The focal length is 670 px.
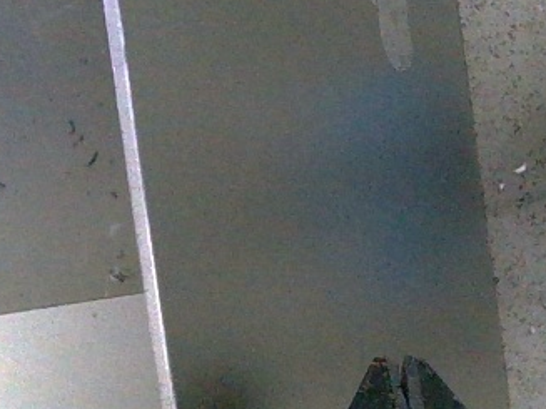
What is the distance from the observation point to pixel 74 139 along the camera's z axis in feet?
0.764

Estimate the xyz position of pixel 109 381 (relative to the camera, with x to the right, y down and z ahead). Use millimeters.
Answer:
(-55, 61, 229)

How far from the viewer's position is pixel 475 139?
25.7cm

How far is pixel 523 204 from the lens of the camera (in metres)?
0.279

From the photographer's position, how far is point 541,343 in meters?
0.276

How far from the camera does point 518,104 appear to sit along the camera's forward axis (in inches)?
11.08

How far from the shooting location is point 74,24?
0.236 m

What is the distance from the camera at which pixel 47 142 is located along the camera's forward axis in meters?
0.231

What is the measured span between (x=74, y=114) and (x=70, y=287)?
0.059 meters

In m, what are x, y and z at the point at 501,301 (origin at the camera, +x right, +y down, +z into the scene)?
(0.097, 0.041, 0.272)

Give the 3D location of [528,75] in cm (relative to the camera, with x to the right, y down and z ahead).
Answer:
(11.1, -5.6, 28.3)

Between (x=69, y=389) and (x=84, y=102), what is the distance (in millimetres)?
98

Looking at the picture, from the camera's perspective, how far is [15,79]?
9.09 inches

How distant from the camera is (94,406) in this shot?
228 millimetres
